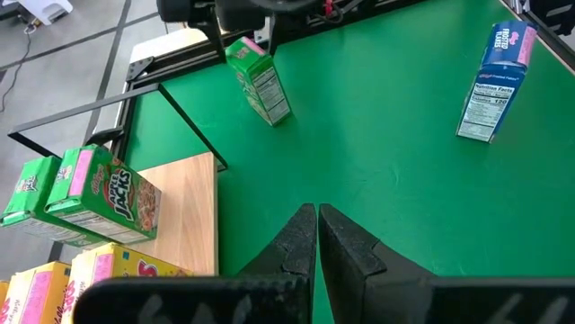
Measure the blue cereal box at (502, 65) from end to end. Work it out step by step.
True span ~ 13.7 cm
Opposite edges: (476, 139), (519, 21)
Span in the image = sqrt((519 - 476)**2 + (139 - 21)**2) = 126 px
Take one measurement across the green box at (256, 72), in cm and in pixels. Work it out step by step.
True span ~ 13.5 cm
Opposite edges: (239, 40), (282, 120)
Span in the image = sqrt((282 - 239)**2 + (120 - 40)**2) = 91 px
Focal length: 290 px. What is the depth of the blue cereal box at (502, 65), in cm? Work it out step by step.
Distance from the camera = focal length * true span / span in the image = 290 * 13.7 / 126 = 31.5 cm
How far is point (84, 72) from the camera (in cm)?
239.5
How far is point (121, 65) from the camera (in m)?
2.307
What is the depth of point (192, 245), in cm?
35.9
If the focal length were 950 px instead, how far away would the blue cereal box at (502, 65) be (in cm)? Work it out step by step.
Distance from the camera = focal length * true span / span in the image = 950 * 13.7 / 126 = 103.3 cm
